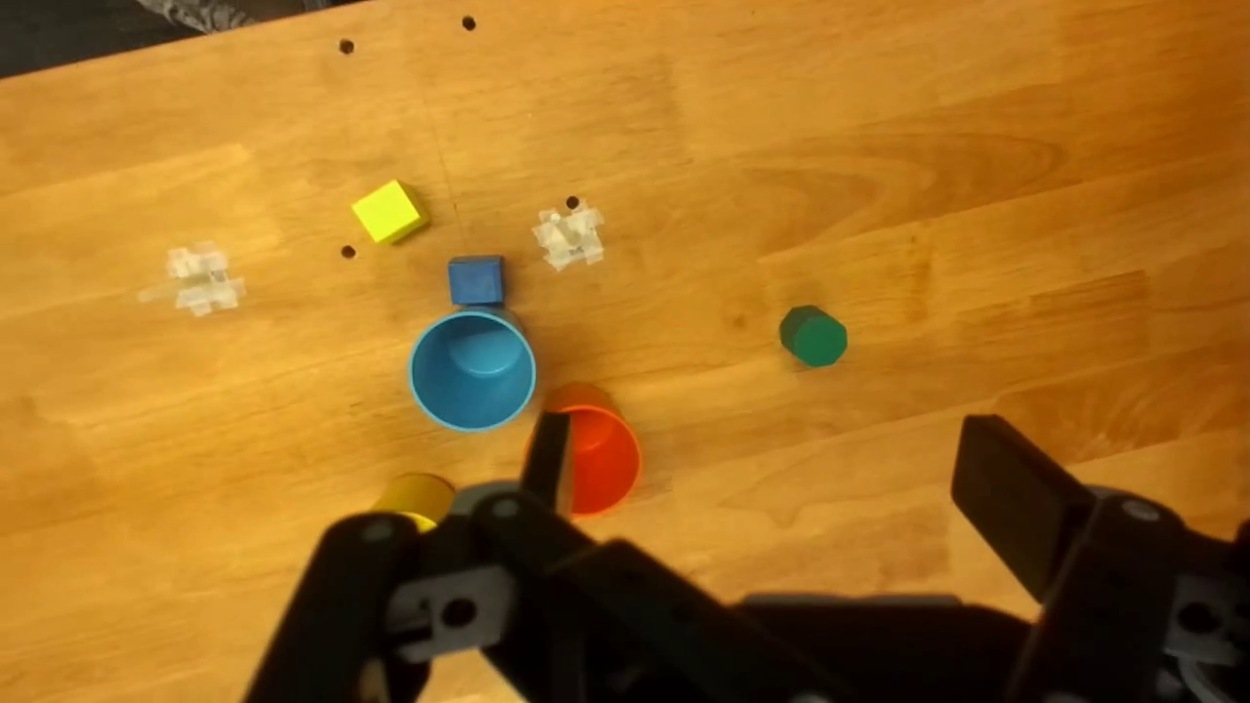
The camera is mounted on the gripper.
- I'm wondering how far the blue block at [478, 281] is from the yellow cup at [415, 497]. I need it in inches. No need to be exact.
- 6 in.
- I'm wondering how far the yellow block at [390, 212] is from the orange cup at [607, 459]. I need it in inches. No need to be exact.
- 9 in.
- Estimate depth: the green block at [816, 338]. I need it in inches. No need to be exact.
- 20 in.
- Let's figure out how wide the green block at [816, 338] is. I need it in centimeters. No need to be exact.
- 5 cm.
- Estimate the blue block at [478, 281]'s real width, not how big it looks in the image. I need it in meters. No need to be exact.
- 0.04 m.
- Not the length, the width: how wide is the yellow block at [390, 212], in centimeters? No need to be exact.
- 4 cm.
